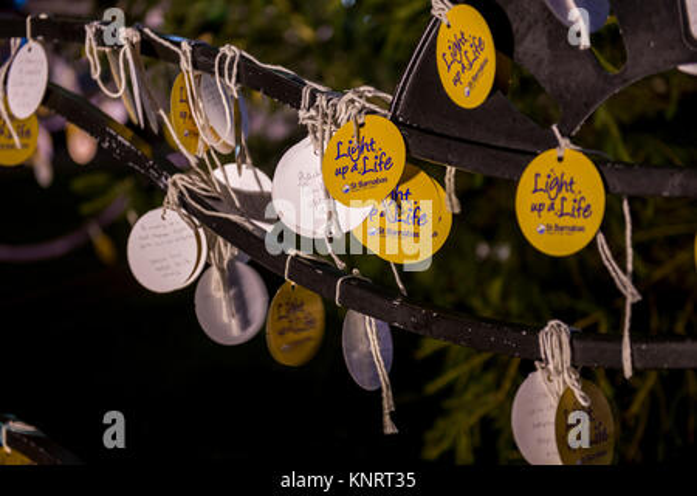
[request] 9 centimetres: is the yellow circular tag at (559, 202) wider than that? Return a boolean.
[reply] false
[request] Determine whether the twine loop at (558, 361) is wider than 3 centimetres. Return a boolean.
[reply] false
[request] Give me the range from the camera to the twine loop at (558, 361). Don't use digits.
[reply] fifty-six centimetres
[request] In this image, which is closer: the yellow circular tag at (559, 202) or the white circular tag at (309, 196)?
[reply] the yellow circular tag
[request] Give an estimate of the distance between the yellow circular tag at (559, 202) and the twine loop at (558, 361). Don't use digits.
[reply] eight centimetres
